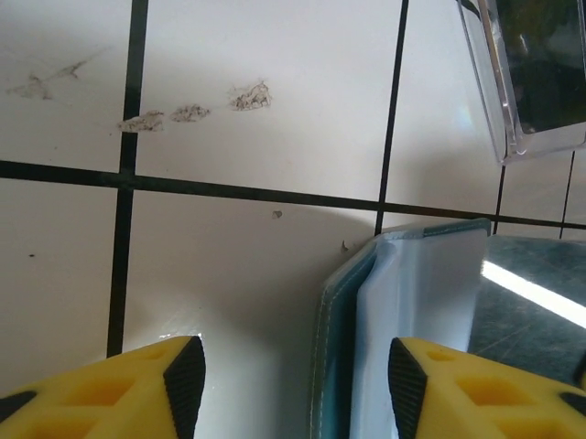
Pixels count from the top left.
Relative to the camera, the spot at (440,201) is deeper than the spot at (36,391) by 0.112 m.
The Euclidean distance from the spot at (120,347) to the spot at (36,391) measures 0.036 m.
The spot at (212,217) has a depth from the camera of 0.111 m.
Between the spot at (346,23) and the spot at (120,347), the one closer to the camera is the spot at (120,347).
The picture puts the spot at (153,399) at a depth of 0.064 m.
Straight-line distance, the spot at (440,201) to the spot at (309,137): 0.085 m.
